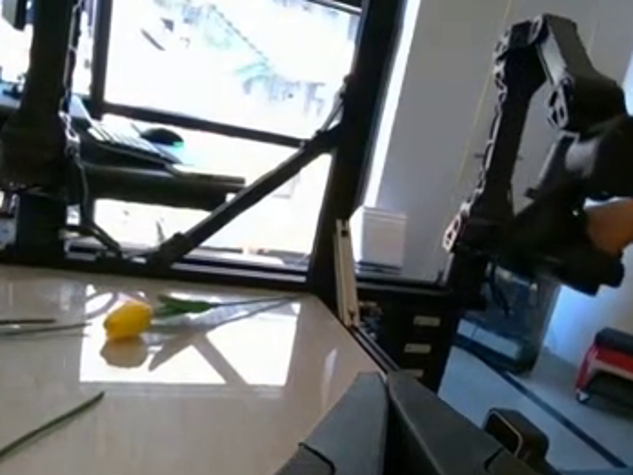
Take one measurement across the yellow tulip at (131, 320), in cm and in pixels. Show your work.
True size ≈ 4.3 cm
Edges: (104, 320), (150, 320)
Apparent size = 150 - 104 = 46 px
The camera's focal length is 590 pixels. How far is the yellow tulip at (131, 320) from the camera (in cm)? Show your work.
Distance = focal length · true size / apparent size = 590 · 4.3 / 46 = 55.2 cm
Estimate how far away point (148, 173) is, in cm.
110.8
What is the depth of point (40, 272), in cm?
69.5
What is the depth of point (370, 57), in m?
0.792
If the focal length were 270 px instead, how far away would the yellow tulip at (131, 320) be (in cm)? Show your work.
Distance = focal length · true size / apparent size = 270 · 4.3 / 46 = 25.2 cm
